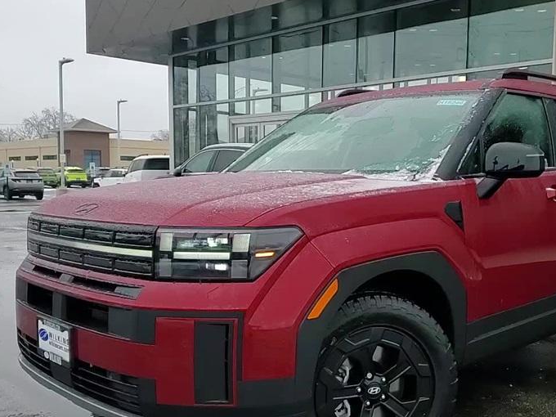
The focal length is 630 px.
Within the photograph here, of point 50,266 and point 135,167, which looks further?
point 135,167

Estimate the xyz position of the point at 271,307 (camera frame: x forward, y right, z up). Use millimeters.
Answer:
(2357, -26, -375)

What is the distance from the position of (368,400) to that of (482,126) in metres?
1.57

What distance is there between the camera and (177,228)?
2.46 metres

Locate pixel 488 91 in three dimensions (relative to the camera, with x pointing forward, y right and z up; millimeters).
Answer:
(3456, 1171, 647)

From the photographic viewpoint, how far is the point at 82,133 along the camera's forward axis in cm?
7692

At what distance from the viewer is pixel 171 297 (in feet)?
7.85

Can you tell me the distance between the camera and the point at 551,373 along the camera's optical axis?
4.22m

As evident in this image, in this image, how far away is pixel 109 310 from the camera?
98.7 inches

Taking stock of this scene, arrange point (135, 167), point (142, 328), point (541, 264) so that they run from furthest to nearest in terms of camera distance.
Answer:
point (135, 167) > point (541, 264) > point (142, 328)

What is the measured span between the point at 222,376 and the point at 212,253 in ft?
1.55

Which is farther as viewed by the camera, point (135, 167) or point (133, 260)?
point (135, 167)

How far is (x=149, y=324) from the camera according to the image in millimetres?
2385

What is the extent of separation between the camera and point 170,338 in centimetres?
236

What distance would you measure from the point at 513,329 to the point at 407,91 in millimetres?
1570

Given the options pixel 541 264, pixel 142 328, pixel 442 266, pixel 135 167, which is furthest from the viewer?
pixel 135 167

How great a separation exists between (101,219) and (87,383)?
2.28 ft

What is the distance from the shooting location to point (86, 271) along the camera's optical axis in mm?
2752

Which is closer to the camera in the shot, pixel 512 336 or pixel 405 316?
pixel 405 316

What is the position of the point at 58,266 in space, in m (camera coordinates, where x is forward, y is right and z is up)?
(2.93, -1.01, -0.27)

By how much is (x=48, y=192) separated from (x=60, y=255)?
42.7 metres

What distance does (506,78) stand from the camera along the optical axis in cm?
360

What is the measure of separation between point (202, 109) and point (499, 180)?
16.6 m
